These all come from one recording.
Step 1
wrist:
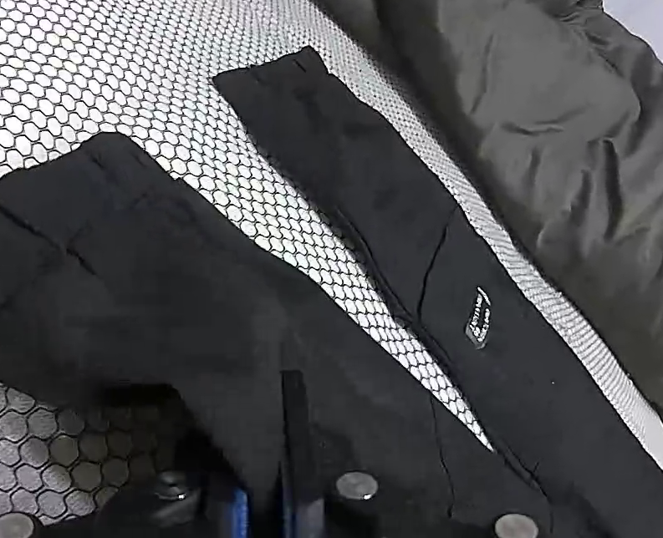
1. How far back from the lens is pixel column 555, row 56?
611mm
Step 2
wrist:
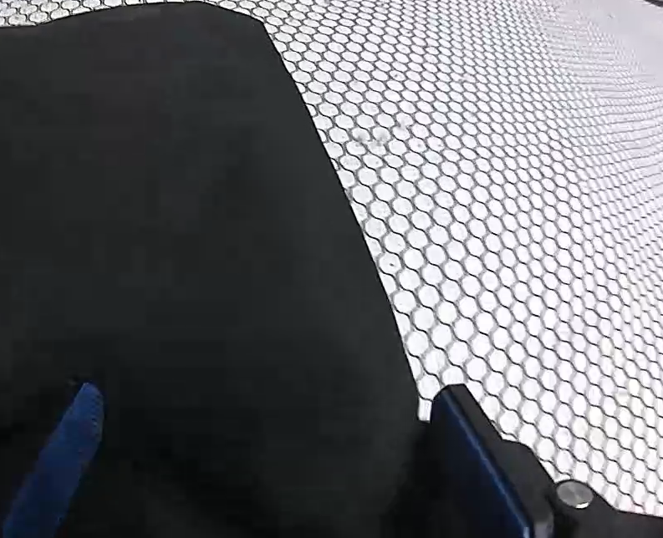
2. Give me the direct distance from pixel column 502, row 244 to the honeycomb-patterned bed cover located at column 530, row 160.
72mm
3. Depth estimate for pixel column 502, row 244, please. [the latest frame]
232mm
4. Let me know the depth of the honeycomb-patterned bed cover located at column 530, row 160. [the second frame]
273mm
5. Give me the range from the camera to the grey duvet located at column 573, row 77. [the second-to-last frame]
618mm
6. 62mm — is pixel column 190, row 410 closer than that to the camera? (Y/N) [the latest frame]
N
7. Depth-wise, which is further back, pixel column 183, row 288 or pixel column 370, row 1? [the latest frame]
pixel column 370, row 1
